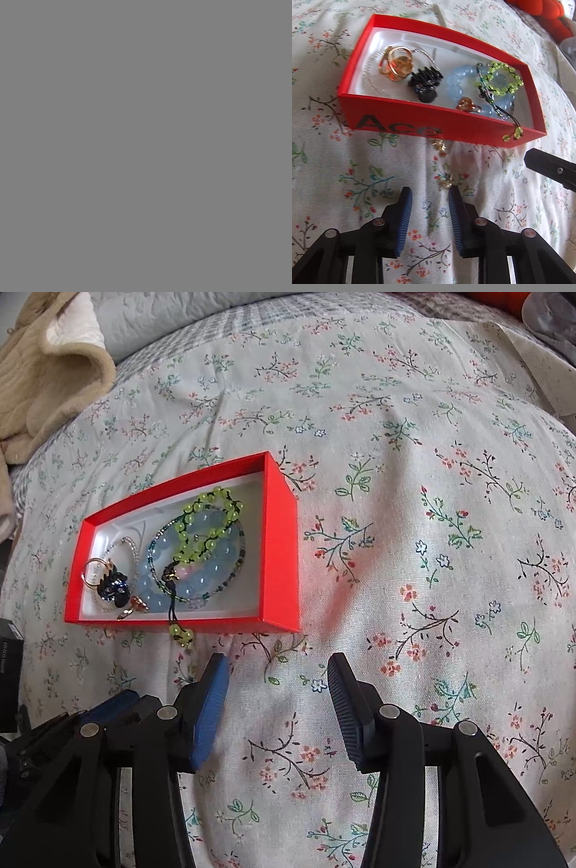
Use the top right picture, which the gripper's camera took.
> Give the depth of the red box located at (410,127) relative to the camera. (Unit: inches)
5.0 in
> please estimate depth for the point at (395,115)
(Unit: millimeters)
107 mm
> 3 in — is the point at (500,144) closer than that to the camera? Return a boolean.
false
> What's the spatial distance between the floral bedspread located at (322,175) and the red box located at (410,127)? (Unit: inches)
3.3 in
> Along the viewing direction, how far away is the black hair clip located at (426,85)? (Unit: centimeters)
10.8 cm
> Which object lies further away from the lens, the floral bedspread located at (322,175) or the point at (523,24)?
the point at (523,24)
